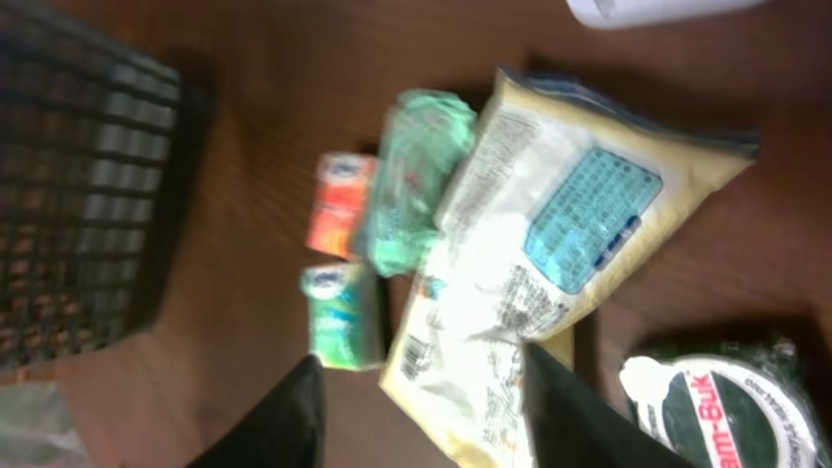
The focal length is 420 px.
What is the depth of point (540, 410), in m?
0.072
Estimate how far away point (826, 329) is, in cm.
15.7
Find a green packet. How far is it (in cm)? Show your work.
Pixel: (339, 287)
Opposite edges: (336, 263), (349, 370)
Size in pixels = sqrt((349 - 336)^2 + (370 - 263)^2) = 108 px
True size ≈ 7.0 cm
Depth = focal length * true size / size in pixels = 420 * 7.0 / 108 = 27.2 cm
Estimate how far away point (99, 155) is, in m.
0.405
